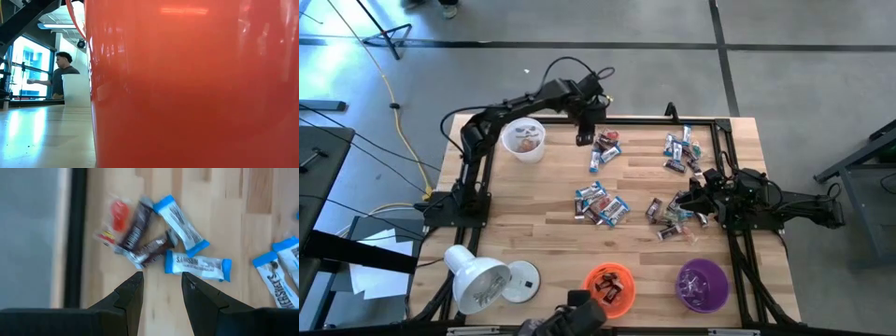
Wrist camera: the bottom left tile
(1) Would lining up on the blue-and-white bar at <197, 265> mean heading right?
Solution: Yes
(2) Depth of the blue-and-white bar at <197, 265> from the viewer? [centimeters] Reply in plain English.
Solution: The camera is separated from the blue-and-white bar at <197, 265> by 20.4cm.
